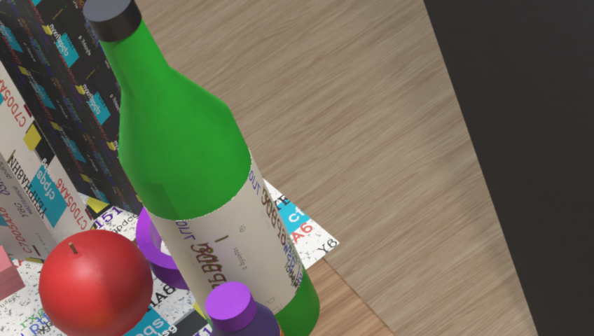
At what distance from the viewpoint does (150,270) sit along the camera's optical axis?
1263 millimetres

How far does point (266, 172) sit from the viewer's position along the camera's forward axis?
8.751 feet

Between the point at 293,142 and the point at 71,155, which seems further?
the point at 293,142

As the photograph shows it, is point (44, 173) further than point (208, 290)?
Yes

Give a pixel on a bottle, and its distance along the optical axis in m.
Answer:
(199,176), 1.093 m

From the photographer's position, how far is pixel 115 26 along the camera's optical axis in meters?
1.032

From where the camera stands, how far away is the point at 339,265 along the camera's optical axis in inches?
98.39

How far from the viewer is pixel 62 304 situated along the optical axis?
1230 millimetres

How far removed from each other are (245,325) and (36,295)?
0.842ft

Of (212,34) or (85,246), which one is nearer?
(85,246)

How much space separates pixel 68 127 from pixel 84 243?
0.344 feet

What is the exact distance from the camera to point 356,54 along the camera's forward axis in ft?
9.133

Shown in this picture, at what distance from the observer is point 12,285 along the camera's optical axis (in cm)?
133.2

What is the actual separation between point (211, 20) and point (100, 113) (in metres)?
1.693

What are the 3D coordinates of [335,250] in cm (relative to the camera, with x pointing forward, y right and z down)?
(252.1, 5.5, 11.5)

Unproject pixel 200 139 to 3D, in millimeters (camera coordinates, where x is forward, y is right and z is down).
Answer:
(1087, -58, -17)

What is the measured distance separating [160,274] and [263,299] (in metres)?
0.134

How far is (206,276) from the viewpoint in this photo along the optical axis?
1.158 metres
